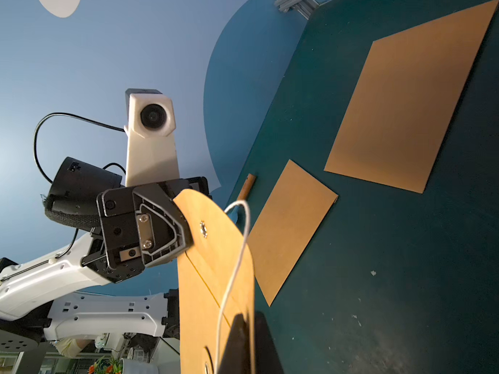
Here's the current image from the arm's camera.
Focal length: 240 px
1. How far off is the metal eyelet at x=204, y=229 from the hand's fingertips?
7.0 cm
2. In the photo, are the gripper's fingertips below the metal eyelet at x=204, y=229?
yes
